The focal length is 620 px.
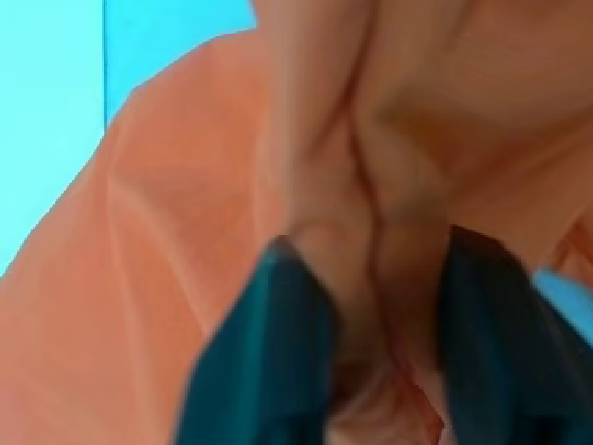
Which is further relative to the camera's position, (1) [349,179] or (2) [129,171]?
(2) [129,171]

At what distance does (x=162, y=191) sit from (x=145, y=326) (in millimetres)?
33

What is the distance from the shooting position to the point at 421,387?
0.094 meters

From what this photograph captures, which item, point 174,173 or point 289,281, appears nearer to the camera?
point 289,281

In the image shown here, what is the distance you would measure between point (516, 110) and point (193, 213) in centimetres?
7.3

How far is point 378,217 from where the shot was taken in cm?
7.4

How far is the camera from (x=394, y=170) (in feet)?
0.237

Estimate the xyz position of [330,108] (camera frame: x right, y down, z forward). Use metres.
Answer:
(0.004, -0.013, 0.070)

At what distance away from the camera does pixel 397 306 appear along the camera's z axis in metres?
0.081

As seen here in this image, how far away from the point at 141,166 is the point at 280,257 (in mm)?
76

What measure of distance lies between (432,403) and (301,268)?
38 mm

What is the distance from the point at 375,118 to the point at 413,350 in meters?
0.035

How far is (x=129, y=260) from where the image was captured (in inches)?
5.71

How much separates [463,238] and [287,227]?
23mm

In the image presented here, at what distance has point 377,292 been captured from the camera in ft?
0.258

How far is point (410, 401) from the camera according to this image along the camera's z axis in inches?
3.71

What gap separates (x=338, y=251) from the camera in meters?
0.075

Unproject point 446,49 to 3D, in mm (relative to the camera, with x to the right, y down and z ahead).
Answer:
(18, -21, 75)

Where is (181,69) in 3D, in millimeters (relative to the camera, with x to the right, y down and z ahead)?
(-27, -36, 148)

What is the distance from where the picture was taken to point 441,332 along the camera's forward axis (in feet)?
0.275
